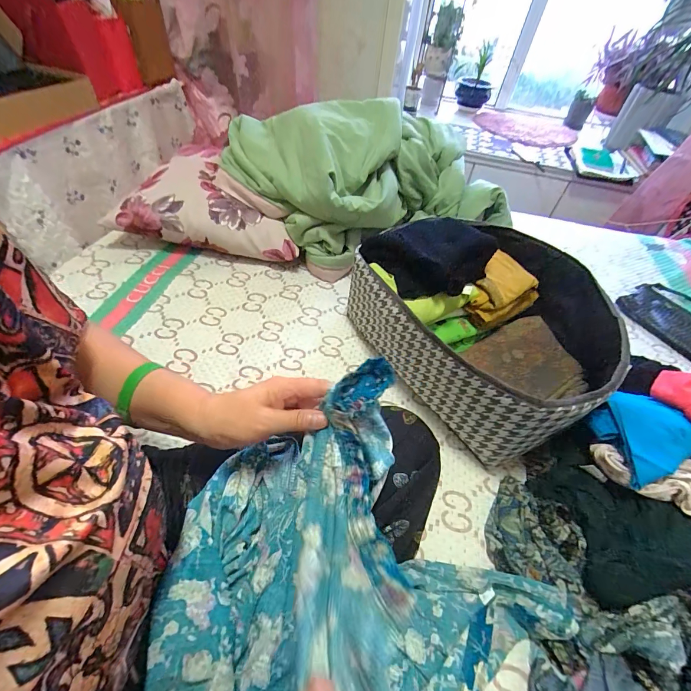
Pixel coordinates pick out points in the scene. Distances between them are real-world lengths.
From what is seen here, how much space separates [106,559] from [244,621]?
16.9 cm

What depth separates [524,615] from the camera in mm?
386

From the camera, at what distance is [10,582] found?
0.156m

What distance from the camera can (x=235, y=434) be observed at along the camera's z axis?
30.2 centimetres

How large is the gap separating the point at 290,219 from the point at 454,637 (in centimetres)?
73.8

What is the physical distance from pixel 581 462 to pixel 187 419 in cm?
52.8

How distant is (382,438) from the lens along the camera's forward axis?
0.327 m

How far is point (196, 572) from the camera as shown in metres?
0.293

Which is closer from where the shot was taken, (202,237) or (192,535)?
(192,535)

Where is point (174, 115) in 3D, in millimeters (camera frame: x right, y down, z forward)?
(-676, -909, 1316)

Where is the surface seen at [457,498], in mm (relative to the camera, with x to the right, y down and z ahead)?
(164, 224, 488)

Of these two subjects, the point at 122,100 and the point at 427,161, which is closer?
the point at 427,161

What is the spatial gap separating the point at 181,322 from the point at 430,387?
1.584ft

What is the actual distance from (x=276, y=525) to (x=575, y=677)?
363 millimetres

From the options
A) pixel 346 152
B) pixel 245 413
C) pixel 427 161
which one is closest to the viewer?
pixel 245 413

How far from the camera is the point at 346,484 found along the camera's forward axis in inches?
11.09

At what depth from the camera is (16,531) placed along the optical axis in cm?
16.9

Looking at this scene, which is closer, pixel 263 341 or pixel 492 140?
pixel 263 341

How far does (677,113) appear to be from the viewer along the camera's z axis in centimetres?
147.4

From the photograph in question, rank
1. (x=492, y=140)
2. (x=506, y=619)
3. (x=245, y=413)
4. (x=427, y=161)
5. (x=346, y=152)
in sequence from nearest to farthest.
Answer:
(x=245, y=413), (x=506, y=619), (x=346, y=152), (x=427, y=161), (x=492, y=140)

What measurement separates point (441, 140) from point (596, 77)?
66.16 inches

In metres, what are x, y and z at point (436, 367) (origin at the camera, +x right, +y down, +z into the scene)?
(0.129, 0.031, 0.473)

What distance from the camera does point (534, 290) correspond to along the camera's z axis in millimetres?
654
